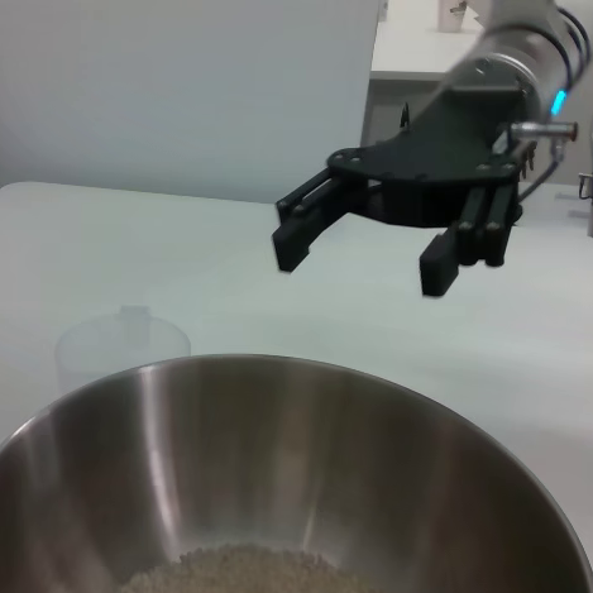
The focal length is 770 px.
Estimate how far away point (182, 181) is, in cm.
81.8
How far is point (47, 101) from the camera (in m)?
0.807
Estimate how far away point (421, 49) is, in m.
1.685
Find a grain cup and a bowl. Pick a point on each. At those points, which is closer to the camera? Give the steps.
Grain cup: at (124, 349), depth: about 54.2 cm
Bowl: at (277, 487), depth: about 37.8 cm
Depths: 37.8 < 54.2
Closer: bowl
